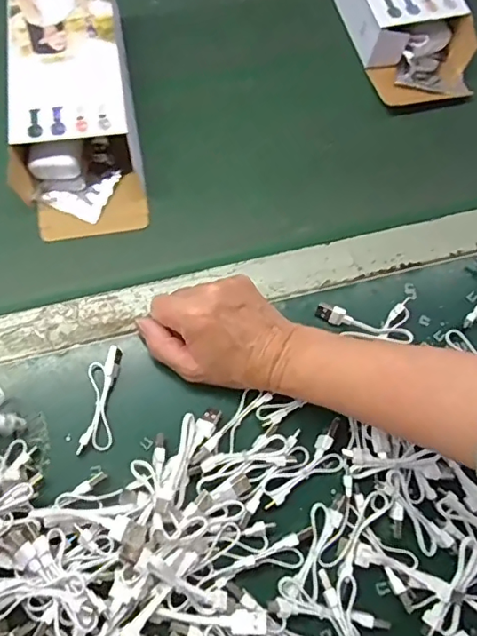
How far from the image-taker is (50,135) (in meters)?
0.427

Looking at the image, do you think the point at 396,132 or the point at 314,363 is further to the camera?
the point at 396,132

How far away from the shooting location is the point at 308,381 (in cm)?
36.3

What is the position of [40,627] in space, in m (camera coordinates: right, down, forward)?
(-0.120, 0.187, 0.324)

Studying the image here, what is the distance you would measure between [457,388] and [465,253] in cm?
19.9

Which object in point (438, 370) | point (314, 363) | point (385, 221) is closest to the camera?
point (438, 370)

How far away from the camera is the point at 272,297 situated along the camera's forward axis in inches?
17.38

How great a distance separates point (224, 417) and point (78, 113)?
0.918ft

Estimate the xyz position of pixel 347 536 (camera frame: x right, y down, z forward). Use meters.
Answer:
(0.075, 0.151, 0.376)

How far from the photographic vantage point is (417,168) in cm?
50.1

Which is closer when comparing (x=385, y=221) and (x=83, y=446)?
(x=83, y=446)

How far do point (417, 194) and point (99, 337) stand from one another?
32.1cm

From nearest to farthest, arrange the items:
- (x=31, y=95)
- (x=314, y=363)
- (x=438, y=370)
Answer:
(x=438, y=370), (x=314, y=363), (x=31, y=95)

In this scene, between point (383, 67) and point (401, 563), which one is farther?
point (383, 67)

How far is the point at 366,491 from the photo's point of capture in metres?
0.384

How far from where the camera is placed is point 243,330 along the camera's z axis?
374mm

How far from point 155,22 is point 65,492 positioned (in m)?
0.472

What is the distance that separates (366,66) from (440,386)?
376mm

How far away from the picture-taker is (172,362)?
0.386 m

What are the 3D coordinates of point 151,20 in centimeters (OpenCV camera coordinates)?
(-9.3, -31.6, 54.3)

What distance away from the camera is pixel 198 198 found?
0.531 m

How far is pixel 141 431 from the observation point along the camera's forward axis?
392mm

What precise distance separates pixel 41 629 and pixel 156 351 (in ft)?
0.609
